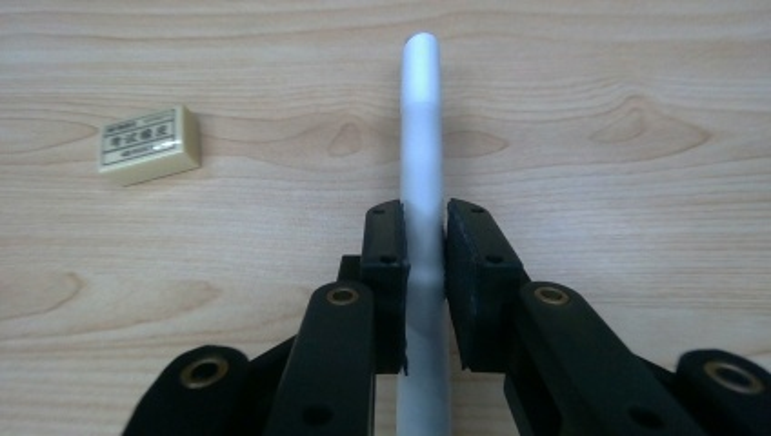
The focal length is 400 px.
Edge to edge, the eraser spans 2.3 centimetres.
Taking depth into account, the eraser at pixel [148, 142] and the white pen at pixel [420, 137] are 10.1 centimetres apart.
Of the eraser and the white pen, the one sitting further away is the eraser.
